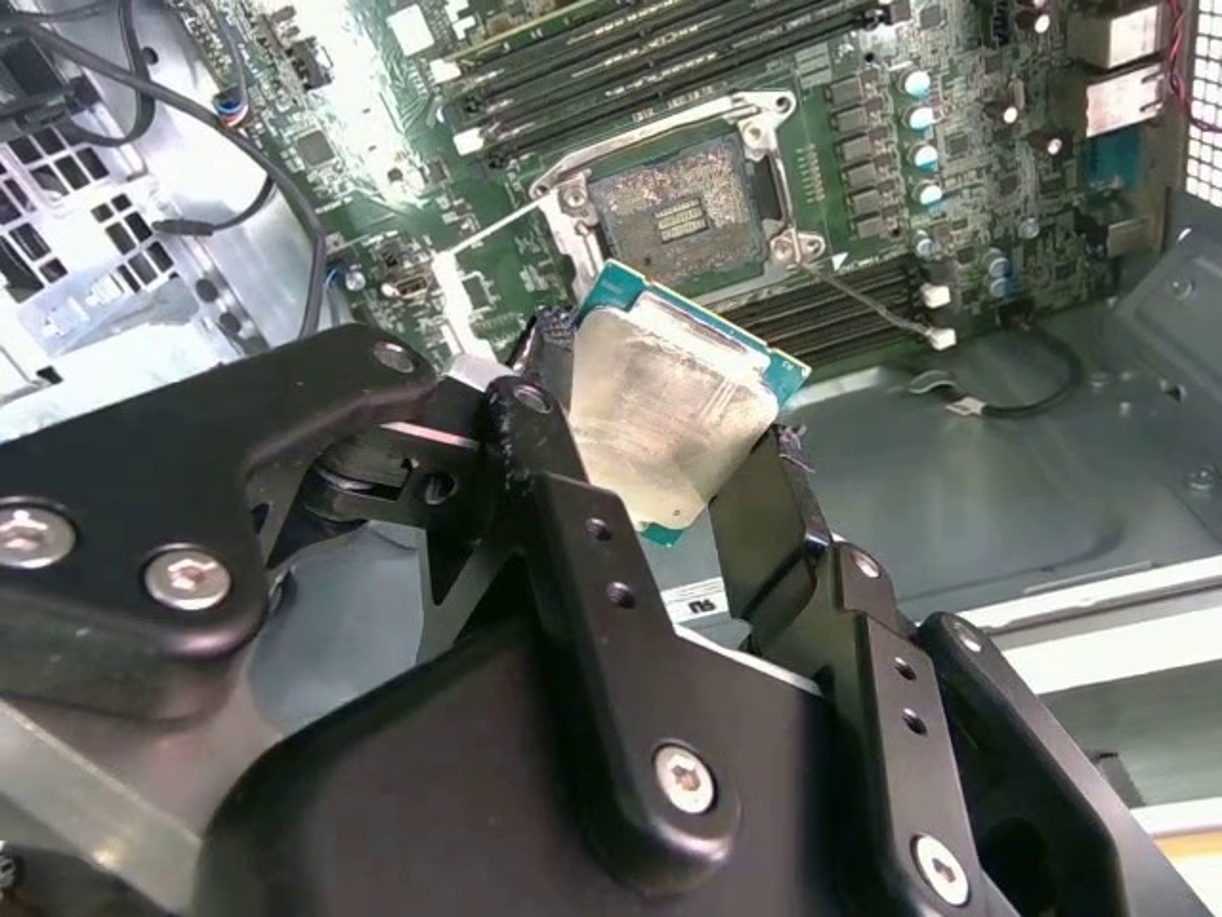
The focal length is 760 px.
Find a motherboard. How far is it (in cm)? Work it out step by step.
Location: (749, 151)
Edge pixels: (304, 187), (1125, 187)
Apparent size = 1125 - 304 = 821 px
Real size ≈ 31.0 cm
Distance = focal length · real size / apparent size = 760 · 31.0 / 821 = 28.7 cm
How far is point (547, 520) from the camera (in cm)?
8.5
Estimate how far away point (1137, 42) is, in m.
0.233
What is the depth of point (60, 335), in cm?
25.2
